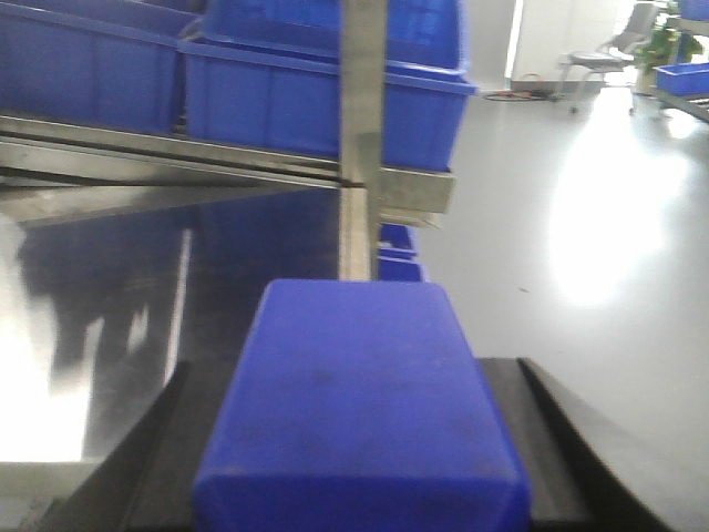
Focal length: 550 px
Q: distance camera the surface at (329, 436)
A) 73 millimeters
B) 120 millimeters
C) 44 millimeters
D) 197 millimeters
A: A
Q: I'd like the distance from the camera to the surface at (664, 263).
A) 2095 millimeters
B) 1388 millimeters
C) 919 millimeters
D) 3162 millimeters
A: A
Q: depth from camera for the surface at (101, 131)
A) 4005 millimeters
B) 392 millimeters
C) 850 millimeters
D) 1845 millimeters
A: C
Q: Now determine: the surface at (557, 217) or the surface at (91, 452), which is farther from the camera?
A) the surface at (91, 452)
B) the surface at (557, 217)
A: B
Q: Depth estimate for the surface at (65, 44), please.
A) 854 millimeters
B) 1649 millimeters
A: A
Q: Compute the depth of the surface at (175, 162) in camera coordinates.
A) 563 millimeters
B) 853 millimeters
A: B
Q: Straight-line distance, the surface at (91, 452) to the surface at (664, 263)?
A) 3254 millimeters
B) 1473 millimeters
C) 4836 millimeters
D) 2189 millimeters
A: D
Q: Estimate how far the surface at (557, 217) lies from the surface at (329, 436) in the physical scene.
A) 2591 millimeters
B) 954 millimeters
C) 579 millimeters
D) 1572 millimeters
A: A
